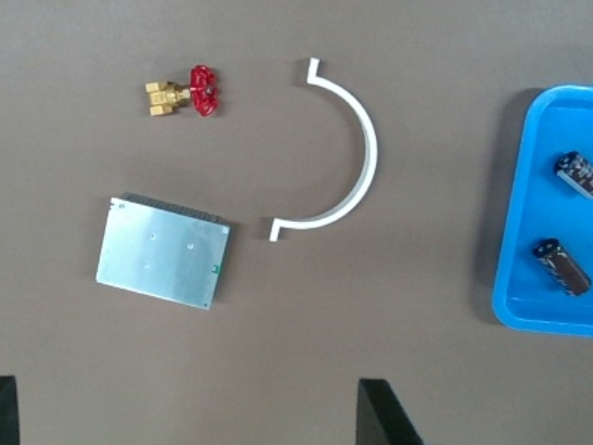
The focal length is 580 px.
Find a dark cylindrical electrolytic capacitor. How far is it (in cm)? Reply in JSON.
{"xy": [553, 256], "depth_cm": 60.2}
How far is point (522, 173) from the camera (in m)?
0.582
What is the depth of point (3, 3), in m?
0.614
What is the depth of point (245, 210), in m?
0.643
